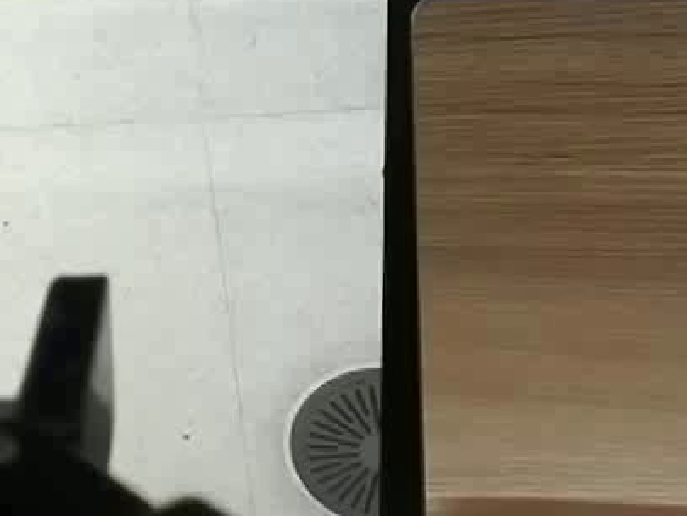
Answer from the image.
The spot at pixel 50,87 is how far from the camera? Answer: Approximately 149 cm.
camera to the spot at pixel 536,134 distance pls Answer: Approximately 65 cm.
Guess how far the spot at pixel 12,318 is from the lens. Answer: Approximately 163 cm.
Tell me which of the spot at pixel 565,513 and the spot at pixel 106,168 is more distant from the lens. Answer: The spot at pixel 106,168.
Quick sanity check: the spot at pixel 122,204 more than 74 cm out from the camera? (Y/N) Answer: Y.
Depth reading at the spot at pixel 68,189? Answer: Approximately 154 cm.
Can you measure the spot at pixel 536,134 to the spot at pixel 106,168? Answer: Approximately 97 cm.
